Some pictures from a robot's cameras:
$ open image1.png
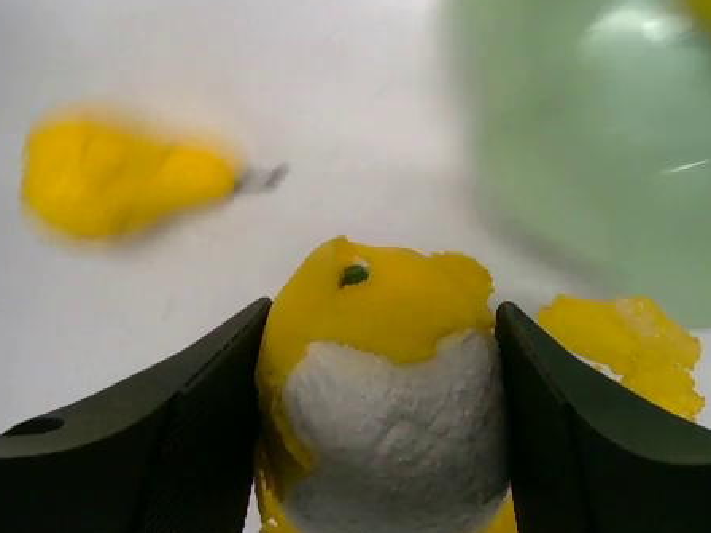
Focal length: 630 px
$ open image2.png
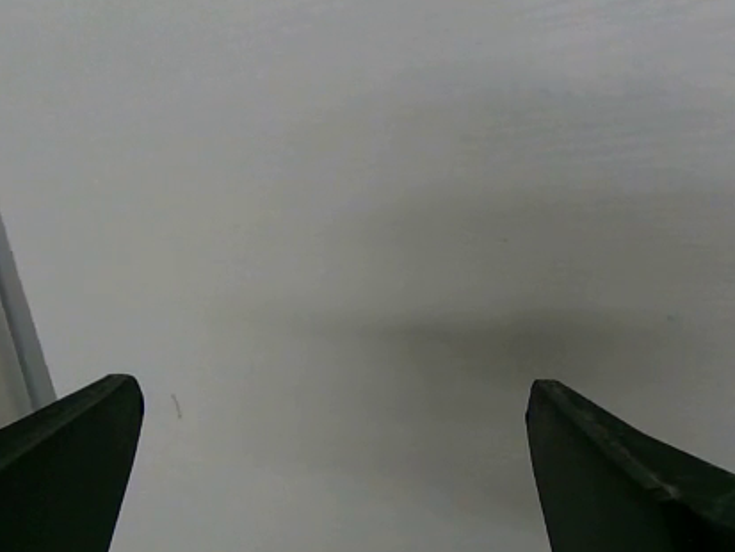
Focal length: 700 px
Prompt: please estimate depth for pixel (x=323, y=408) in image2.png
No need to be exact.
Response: The depth of pixel (x=323, y=408) in image2.png is 31 centimetres.

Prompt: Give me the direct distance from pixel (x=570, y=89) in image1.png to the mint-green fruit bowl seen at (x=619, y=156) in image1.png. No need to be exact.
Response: Measured point to point, pixel (x=570, y=89) in image1.png and the mint-green fruit bowl seen at (x=619, y=156) in image1.png are 4 centimetres apart.

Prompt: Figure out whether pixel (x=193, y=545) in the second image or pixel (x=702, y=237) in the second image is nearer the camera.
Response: Comparing pixel (x=702, y=237) in the second image and pixel (x=193, y=545) in the second image, the smaller distance from the camera belongs to pixel (x=702, y=237) in the second image.

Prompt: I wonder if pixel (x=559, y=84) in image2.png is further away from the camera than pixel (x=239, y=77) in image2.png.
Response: No

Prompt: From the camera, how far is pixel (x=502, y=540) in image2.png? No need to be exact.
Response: Pixel (x=502, y=540) in image2.png is at a depth of 29 centimetres.

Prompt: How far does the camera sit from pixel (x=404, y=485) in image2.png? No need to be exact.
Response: The z-distance from the camera to pixel (x=404, y=485) in image2.png is 30 centimetres.

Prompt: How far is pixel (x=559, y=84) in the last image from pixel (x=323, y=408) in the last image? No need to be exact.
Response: Measured point to point, pixel (x=559, y=84) in the last image and pixel (x=323, y=408) in the last image are 16 centimetres apart.

